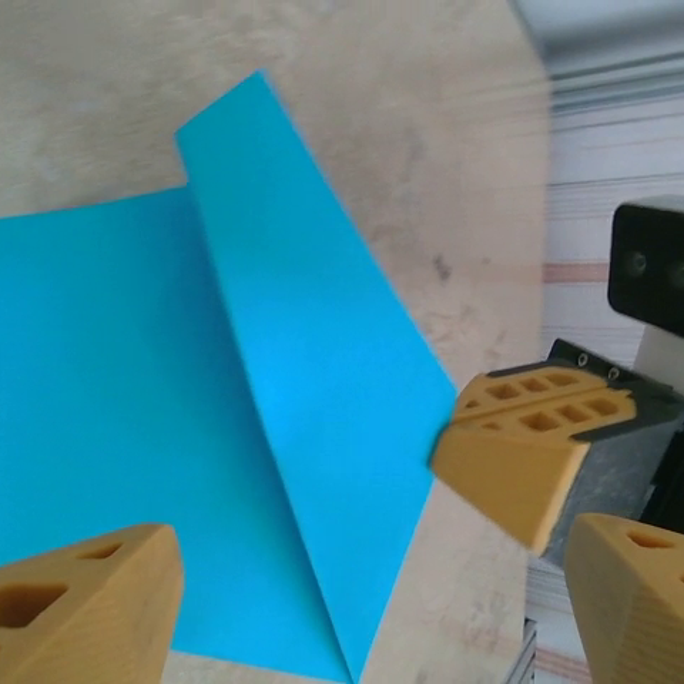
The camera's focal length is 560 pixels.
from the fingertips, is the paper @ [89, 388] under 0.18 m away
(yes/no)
yes
